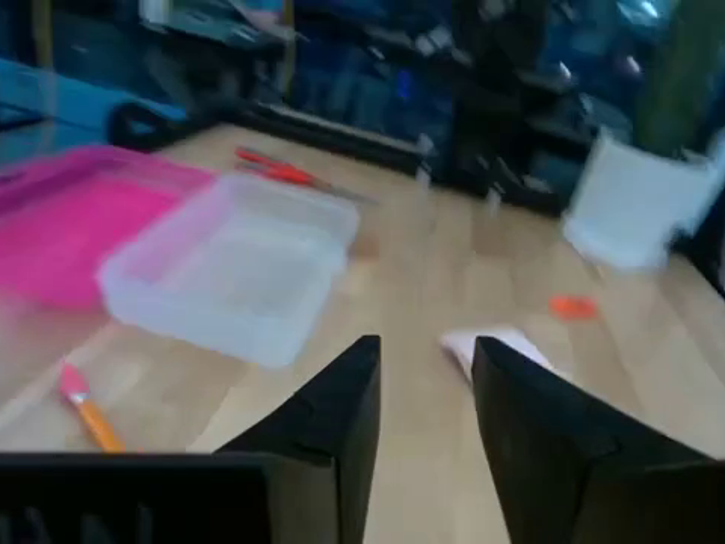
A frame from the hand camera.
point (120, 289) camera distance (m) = 0.31
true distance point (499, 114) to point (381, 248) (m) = 0.29
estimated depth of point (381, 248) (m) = 0.52
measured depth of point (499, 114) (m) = 0.66
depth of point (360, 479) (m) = 0.08
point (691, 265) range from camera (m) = 0.71
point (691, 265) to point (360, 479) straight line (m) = 0.80
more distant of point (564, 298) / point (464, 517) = point (564, 298)
